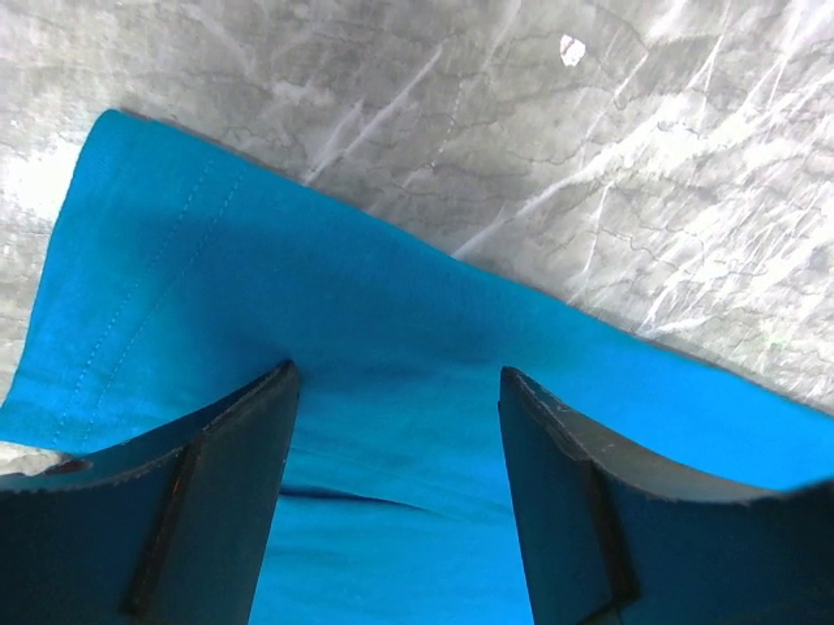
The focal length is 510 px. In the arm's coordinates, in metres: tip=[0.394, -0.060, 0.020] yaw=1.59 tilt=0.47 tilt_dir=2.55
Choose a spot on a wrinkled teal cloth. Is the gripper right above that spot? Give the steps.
Wrinkled teal cloth: at (201, 270)
Going straight down, the gripper lands at: (386, 356)
Error right in the image ≈ -0.048 m
Error up in the image ≈ 0.035 m
Image right, in the arm's axes = (cos(yaw), sin(yaw)) = (cos(1.59), sin(1.59)) = (-0.019, 1.000)
Image up, in the arm's axes = (-sin(yaw), cos(yaw)) = (-1.000, -0.019)
Move = error right · image right + error up · image up = -0.048 · (-0.019, 1.000) + 0.035 · (-1.000, -0.019) = (-0.034, -0.049) m
New position = tip + move = (0.394, -0.060) + (-0.034, -0.049) = (0.360, -0.109) m
Length of the move = √((-0.034)² + (-0.049)²) = 0.060 m
Lined up (within 0.02 m)? 0.060 ≥ 0.02, so no
